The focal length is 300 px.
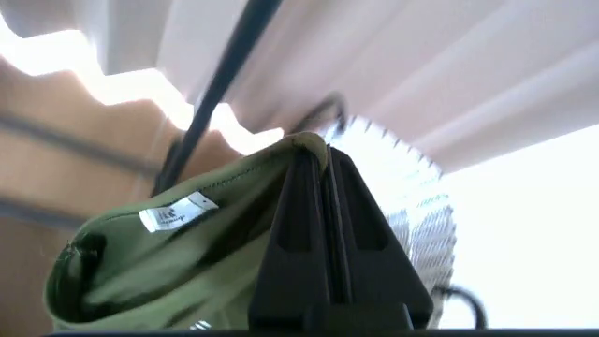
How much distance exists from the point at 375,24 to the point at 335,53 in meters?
0.093

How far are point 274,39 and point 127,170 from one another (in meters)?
0.423

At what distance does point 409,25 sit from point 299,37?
0.626ft

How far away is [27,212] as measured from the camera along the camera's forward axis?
55.7 cm

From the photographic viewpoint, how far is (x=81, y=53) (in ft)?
2.041

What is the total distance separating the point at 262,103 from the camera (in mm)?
739

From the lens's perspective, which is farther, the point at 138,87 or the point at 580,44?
the point at 138,87

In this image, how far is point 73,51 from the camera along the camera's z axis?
2.013ft

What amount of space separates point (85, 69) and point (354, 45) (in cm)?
57.7

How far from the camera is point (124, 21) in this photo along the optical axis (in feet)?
1.778

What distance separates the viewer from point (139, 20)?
1.750 feet

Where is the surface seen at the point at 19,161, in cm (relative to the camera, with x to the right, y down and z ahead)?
(-52.6, -1.6, 56.4)

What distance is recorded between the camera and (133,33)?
56.3 cm

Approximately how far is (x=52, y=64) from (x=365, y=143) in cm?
66.4

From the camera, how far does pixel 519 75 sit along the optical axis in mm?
593

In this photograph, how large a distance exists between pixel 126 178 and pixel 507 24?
783 millimetres

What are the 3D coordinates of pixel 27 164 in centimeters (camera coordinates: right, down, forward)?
(-51.5, -1.1, 57.0)

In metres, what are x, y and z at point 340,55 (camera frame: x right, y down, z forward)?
(0.082, -0.221, 0.586)

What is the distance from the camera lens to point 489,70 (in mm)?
590
